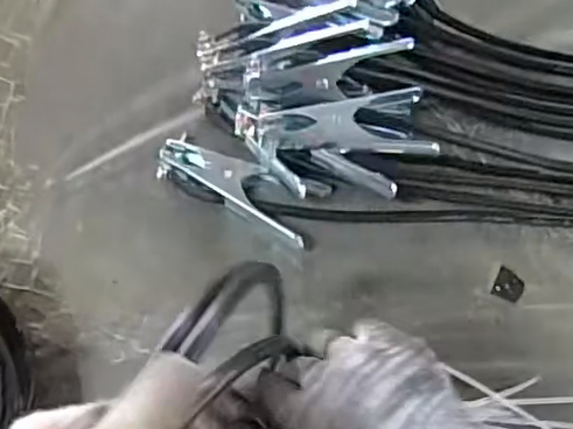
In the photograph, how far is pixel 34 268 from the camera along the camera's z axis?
0.526 meters

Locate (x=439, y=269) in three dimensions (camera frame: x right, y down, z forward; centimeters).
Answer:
(12.0, 4.4, 52.4)

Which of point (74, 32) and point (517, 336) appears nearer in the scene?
point (517, 336)

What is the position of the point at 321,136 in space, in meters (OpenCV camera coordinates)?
(0.026, -0.058, 0.499)

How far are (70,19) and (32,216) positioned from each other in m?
0.185

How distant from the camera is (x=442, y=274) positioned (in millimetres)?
524

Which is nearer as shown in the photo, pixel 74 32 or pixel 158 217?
pixel 158 217

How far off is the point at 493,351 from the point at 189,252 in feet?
0.808

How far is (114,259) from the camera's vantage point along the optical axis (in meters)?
0.528

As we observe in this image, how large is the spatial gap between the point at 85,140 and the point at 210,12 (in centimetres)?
16.0

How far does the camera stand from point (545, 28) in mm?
604

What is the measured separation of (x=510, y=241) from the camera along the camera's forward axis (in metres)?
0.534

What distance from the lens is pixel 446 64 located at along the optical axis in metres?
0.579

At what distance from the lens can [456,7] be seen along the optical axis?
62.6 centimetres

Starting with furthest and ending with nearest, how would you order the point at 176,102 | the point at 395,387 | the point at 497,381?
the point at 176,102 → the point at 497,381 → the point at 395,387

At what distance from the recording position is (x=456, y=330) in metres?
0.513

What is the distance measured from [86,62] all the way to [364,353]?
1.304 ft

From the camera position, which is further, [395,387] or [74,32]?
[74,32]

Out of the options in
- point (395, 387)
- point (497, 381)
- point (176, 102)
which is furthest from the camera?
point (176, 102)

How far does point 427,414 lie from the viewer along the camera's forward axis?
0.296 metres

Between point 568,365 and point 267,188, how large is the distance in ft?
0.885

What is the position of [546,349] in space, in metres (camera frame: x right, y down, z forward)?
(0.199, 0.103, 0.507)

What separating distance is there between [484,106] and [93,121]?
33.1cm
